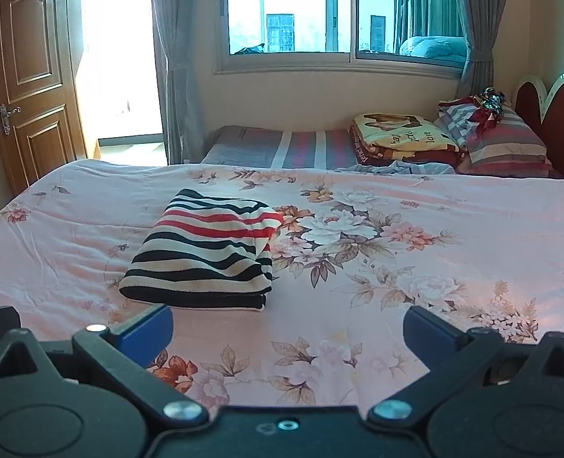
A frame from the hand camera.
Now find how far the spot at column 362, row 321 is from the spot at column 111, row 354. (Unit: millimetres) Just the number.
412
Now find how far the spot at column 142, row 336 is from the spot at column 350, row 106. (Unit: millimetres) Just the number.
2127
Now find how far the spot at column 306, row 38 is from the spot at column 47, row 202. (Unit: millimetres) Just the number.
3107
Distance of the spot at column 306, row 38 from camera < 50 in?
nope
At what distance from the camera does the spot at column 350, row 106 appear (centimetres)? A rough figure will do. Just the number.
204
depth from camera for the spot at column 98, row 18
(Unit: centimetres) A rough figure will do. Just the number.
272
